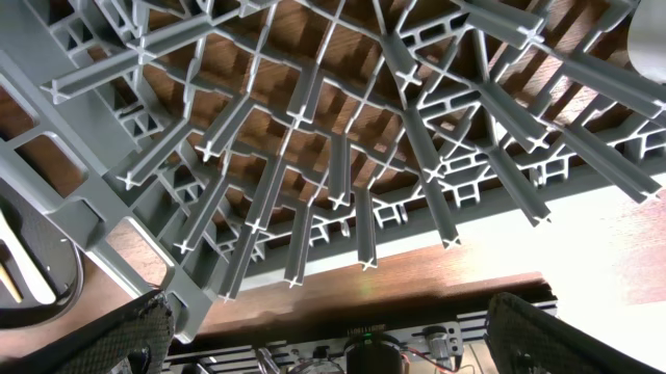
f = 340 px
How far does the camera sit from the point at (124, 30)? About 8.5 in.
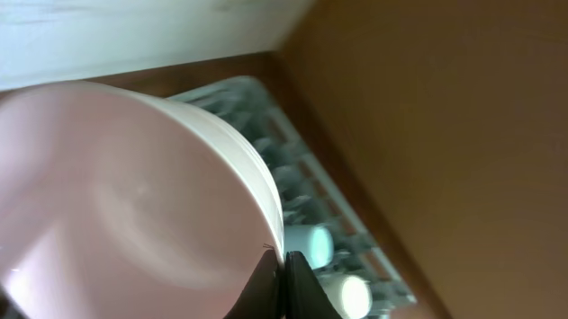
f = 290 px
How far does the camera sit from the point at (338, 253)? About 19.4 in.
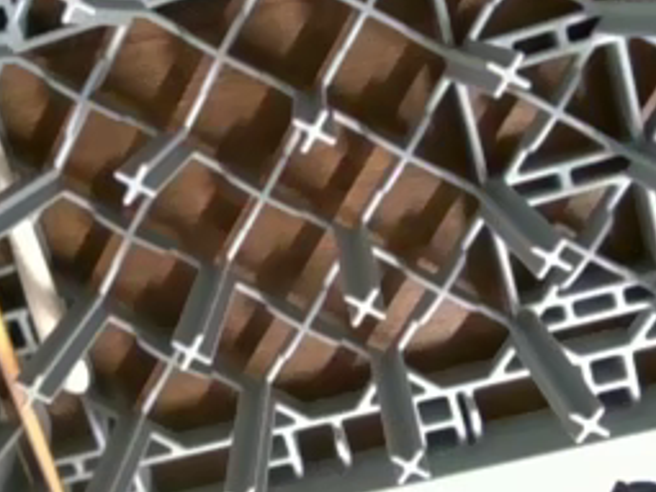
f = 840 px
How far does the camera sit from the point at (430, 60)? About 12.5 in.
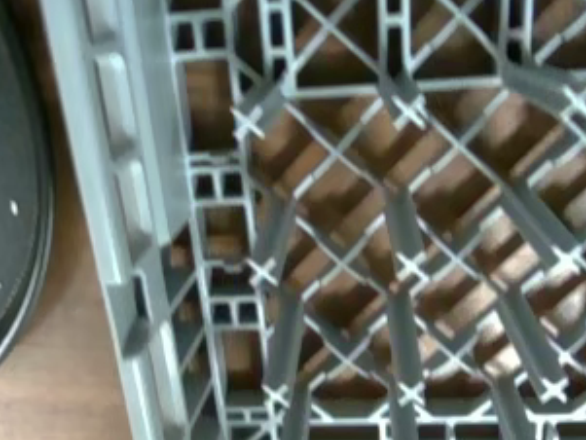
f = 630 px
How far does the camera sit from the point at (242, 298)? About 12.4 in.
